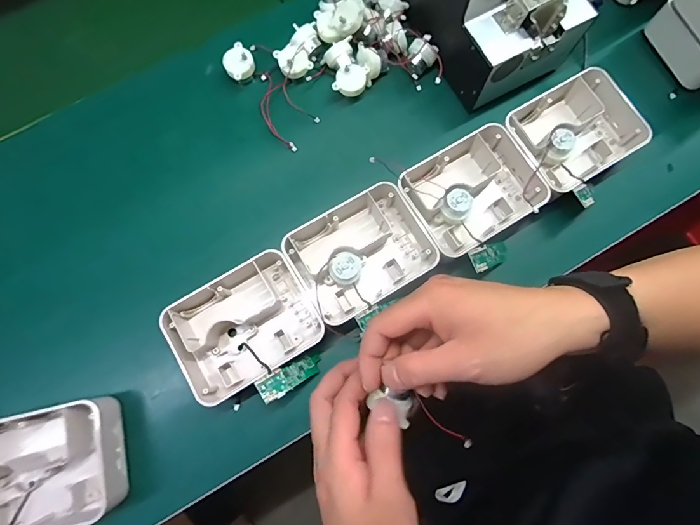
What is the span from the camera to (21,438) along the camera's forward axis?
16.03 inches

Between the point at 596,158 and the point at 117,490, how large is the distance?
1.852ft

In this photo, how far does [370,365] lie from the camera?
0.916 feet

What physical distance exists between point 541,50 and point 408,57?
13.5 centimetres

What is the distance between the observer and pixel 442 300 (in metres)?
0.25

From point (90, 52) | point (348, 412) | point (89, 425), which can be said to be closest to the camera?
point (348, 412)

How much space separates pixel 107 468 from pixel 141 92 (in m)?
0.37

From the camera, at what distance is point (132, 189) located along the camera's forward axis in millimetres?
438

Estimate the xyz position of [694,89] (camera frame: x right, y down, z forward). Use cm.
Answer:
(38.4, -19.3, 44.6)

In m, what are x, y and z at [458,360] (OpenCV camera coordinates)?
(0.065, 0.058, 0.244)

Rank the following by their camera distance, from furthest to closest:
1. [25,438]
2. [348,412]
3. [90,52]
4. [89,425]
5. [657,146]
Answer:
[90,52]
[657,146]
[25,438]
[89,425]
[348,412]

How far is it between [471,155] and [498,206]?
0.06 meters

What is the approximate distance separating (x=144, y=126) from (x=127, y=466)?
1.130 feet

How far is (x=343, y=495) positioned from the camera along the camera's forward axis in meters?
0.26

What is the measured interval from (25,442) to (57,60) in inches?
18.35

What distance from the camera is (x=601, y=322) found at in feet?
0.80

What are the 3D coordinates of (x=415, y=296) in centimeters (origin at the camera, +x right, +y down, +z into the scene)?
(4.2, 2.1, 25.9)

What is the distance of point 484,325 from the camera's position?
24.2cm

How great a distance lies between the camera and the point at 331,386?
0.32 meters

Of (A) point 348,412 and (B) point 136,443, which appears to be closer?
(A) point 348,412

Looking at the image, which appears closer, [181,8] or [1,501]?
[1,501]

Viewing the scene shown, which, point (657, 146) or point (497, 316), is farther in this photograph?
point (657, 146)

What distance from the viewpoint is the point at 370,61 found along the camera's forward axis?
0.44 m
